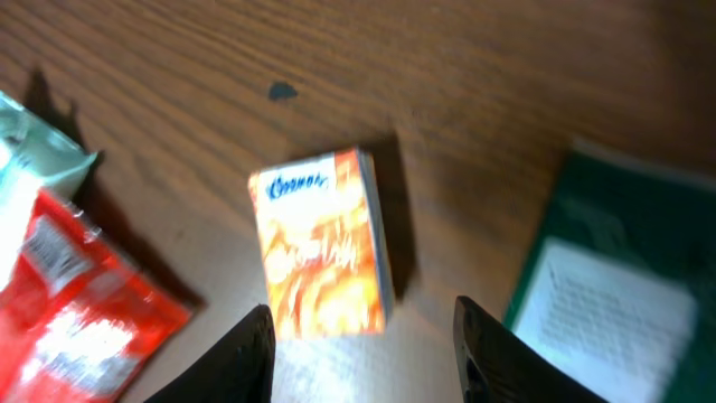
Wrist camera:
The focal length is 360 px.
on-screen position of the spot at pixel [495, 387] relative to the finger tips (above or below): Below
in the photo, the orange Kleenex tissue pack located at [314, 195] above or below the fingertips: Above
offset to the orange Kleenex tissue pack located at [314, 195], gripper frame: Left: 2 cm; up: 1 cm; forward: 6 cm
